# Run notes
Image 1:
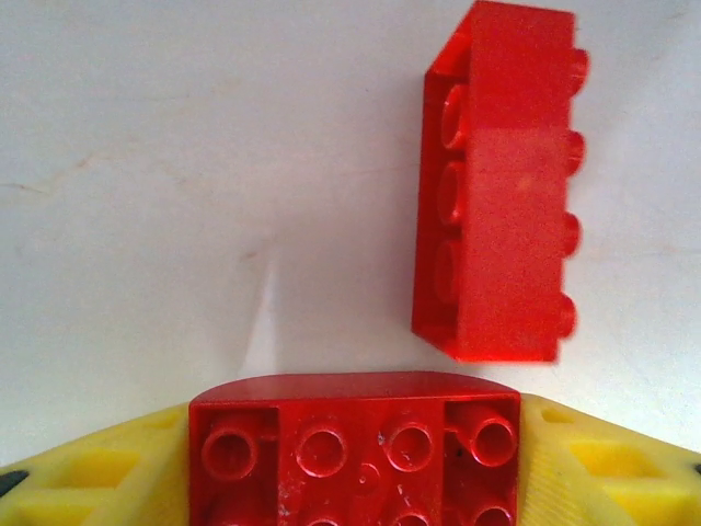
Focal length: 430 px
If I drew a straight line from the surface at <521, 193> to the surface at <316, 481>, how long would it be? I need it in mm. Around 62 millimeters
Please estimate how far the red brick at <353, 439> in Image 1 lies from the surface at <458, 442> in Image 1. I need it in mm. Around 21 millimeters
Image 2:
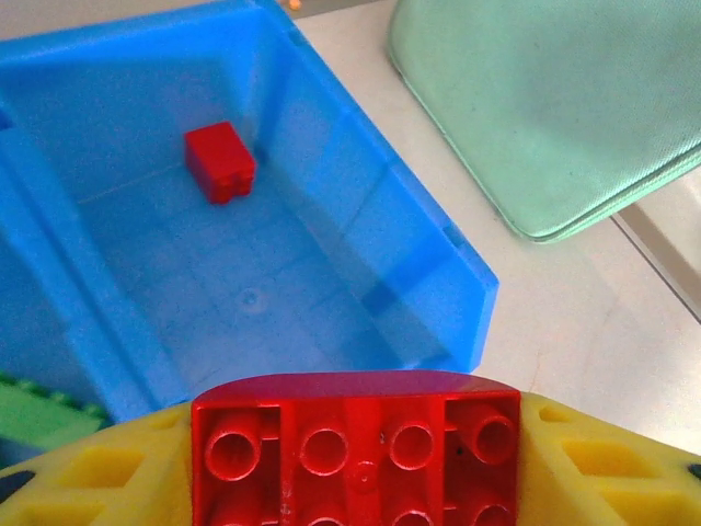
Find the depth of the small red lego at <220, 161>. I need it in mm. Around 273 millimeters
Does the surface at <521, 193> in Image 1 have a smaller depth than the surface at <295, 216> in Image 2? Yes
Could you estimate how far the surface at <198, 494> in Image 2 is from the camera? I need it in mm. Around 73 millimeters
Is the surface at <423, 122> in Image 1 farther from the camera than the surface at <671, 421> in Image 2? No
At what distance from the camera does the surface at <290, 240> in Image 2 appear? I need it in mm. Around 301 millimeters
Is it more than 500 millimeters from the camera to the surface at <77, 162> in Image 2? No
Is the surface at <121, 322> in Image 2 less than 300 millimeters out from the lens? Yes
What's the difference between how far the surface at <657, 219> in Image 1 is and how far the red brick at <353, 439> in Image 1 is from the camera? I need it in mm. Around 35 millimeters
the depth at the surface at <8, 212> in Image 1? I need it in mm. Around 94 millimeters
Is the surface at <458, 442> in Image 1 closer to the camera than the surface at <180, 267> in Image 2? Yes
